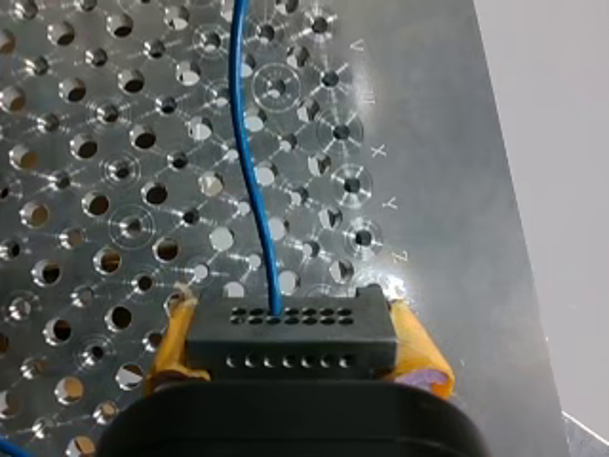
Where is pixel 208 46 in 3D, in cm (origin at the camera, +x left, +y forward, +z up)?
(3.5, 20.9, 6.6)

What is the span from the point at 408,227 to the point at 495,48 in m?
0.080

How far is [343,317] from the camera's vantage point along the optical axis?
10.9 centimetres

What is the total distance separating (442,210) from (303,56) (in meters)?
0.077

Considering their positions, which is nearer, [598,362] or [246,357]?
[246,357]

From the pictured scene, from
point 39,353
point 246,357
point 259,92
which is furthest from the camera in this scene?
point 259,92

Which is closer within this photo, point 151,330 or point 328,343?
point 328,343

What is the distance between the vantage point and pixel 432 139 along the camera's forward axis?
218mm

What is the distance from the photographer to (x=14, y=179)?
7.52 inches

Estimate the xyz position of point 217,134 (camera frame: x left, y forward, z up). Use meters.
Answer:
(0.031, 0.204, 0.034)

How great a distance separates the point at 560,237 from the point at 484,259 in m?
0.036

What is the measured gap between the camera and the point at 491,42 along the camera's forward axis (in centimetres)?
23.0

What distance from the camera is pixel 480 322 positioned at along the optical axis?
21.5 centimetres

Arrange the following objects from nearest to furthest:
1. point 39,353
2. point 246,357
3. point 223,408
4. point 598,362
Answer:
point 223,408
point 246,357
point 39,353
point 598,362

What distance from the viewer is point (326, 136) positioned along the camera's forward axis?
0.211 metres

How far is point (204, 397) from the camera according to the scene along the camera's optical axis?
0.245 ft

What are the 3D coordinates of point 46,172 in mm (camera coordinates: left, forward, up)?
(88, 193, 19)

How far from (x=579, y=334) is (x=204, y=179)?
157 millimetres

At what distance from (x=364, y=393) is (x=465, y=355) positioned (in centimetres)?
14.8

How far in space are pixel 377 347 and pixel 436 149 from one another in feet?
0.429

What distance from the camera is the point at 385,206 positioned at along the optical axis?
8.37 inches

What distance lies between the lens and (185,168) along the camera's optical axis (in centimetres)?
20.1

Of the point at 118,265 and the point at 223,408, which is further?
the point at 118,265
